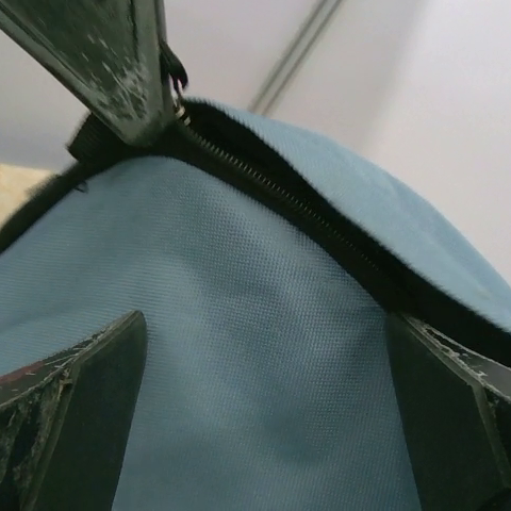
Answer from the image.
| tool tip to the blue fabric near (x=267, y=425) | 0.03m |
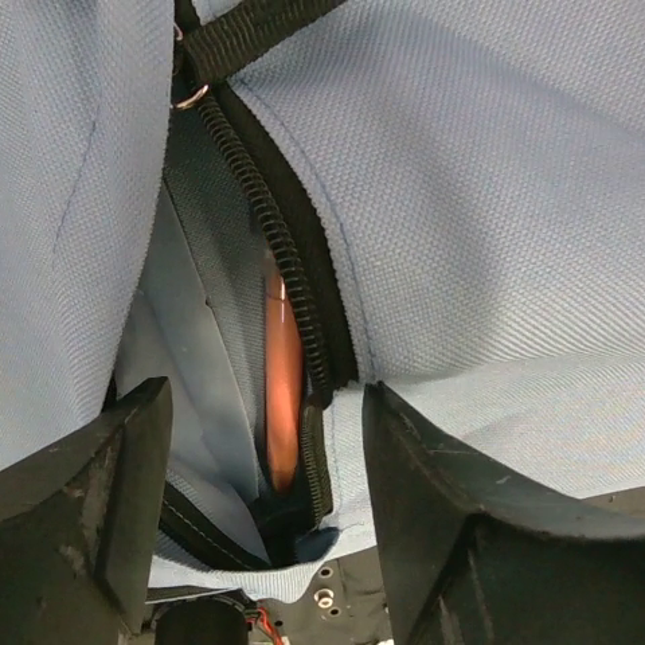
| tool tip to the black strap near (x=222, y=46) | 0.08m |
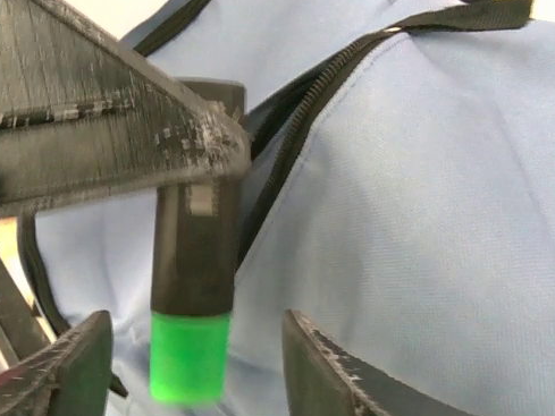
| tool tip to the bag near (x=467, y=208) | 0.09m |
